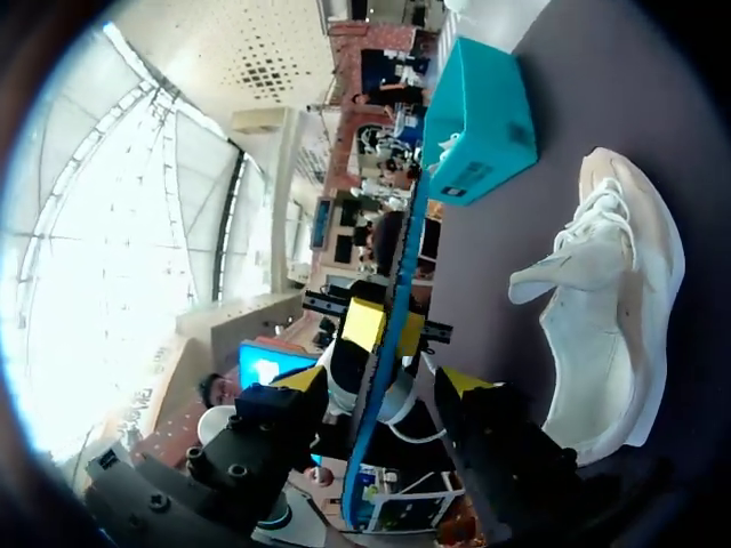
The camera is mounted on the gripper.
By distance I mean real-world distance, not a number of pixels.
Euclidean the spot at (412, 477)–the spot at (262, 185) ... 8.14 metres
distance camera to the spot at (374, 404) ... 0.08 metres
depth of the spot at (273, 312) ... 7.03 metres
